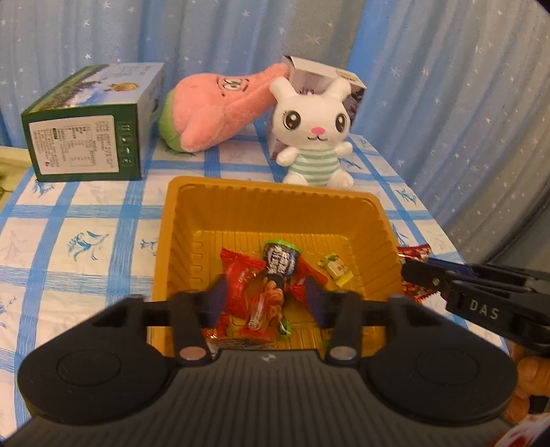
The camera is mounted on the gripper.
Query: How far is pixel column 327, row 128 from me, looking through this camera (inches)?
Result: 13.9 inches
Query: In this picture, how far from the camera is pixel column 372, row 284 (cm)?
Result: 30.5 centimetres
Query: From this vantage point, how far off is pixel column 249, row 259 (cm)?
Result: 28.0 centimetres
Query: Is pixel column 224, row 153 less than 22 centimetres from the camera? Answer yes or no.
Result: no
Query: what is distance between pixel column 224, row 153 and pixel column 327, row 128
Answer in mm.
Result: 198 millimetres
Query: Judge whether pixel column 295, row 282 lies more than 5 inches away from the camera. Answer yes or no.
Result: yes
